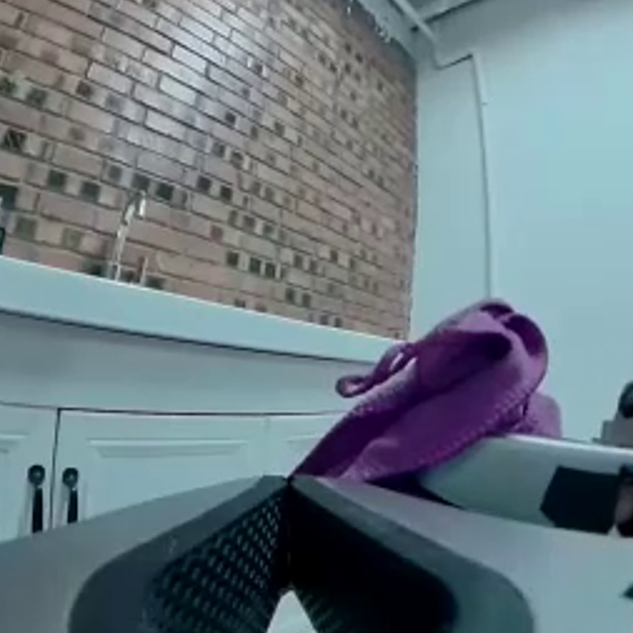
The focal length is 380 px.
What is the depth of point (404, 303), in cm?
169.0
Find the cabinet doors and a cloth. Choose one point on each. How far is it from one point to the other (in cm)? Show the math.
Cabinet doors: pixel (46, 481), depth ≈ 34.3 cm
Cloth: pixel (446, 394), depth ≈ 11.6 cm
Difference across the image ≈ 34.8 cm
Depth difference = 34.3 - 11.6 = 22.7 cm
Distance = sqrt(difference across the image^2 + depth difference^2) = sqrt(34.8^2 + 22.7^2) = 41.5 cm
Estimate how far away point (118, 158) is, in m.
0.843
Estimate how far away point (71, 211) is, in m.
0.771
